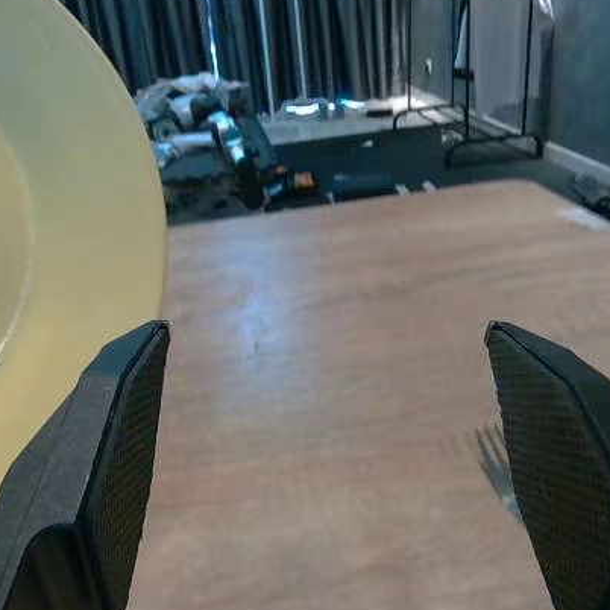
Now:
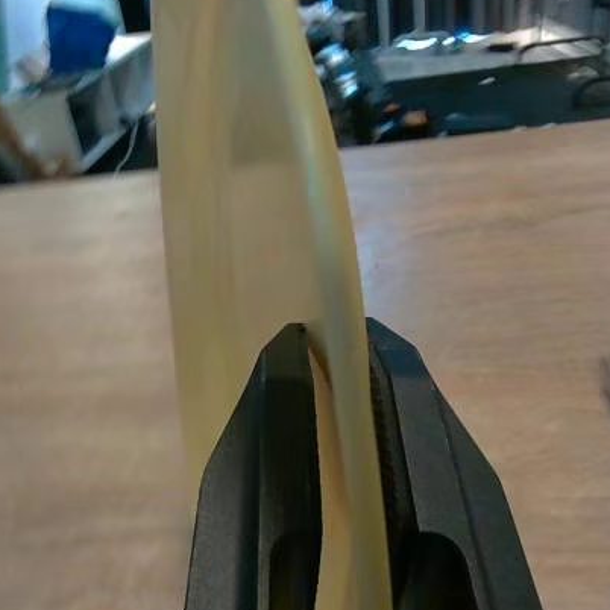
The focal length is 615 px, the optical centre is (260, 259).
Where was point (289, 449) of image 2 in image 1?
on the gripper
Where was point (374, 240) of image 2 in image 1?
[256, 316]
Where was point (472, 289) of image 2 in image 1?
[354, 363]
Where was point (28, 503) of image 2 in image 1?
out of view
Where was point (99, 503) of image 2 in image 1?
out of view
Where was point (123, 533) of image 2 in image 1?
out of view
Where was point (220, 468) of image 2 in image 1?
on the gripper
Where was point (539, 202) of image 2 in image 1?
[414, 269]
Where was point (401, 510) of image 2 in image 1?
on the gripper
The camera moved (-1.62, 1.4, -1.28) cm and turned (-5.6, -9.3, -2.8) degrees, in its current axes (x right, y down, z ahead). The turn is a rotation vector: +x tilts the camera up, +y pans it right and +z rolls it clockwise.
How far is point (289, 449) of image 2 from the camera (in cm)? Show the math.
Match in image 1: it moves with the camera, so can't triangulate
Depth by eye: about 7.3 cm
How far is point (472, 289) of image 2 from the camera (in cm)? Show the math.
Match in image 1: (354, 363)
Lens distortion: small
Corrected for the turn = (354, 363) rotated by (5.6, 9.3, 2.8) degrees = (454, 312)
Parallax in y = 312 - 289 = 23 px
Pixels from centre = 312 - 259 = 53 px
Depth = (focal length * move down - pixels from centre * move ahead) / parallax = (615 * 1.4 - 53 * (-1.28)) / 23 = (861 - (-67.84)) / 23 = 928.84 / 23 = 40.4 cm
